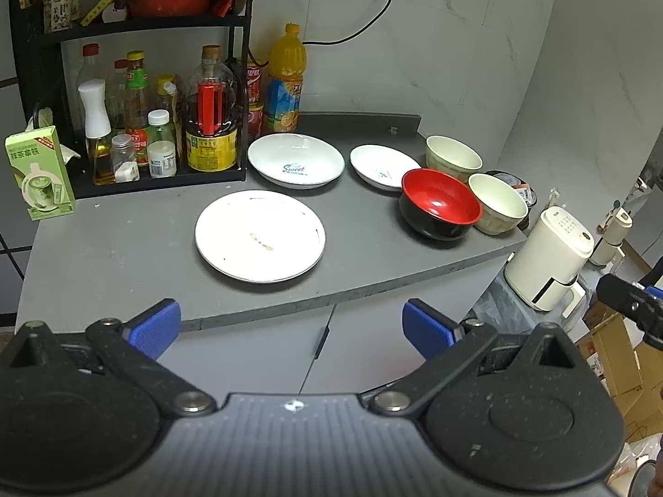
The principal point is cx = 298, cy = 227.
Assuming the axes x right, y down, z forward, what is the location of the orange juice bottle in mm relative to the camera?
(-19, -289, 667)
